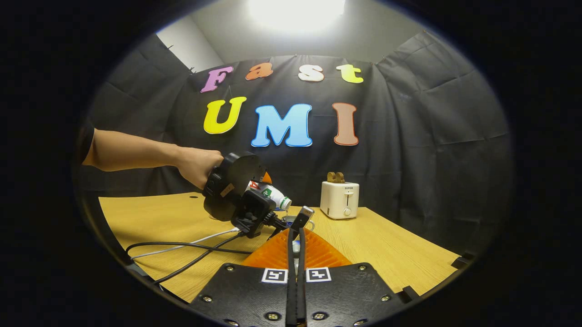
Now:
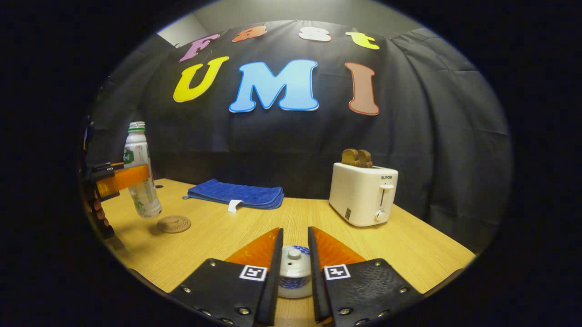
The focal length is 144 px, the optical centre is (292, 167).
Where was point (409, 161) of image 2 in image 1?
[382, 177]
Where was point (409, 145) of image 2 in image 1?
[382, 164]
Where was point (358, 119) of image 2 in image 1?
[342, 149]
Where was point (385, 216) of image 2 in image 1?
[351, 212]
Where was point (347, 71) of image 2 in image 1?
[334, 111]
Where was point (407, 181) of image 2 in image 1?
[381, 193]
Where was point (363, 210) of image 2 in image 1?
[336, 208]
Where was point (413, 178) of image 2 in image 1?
[385, 190]
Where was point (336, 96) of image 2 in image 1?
[325, 132]
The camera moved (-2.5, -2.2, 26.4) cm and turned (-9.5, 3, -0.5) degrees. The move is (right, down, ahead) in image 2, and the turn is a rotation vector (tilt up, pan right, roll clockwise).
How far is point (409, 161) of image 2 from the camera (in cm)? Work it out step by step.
Match in image 1: (382, 177)
Lens distortion: too large to triangulate
Depth ≈ 46.4 cm
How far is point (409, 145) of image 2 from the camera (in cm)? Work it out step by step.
Match in image 1: (382, 164)
Lens distortion: too large to triangulate
Depth ≈ 46.2 cm
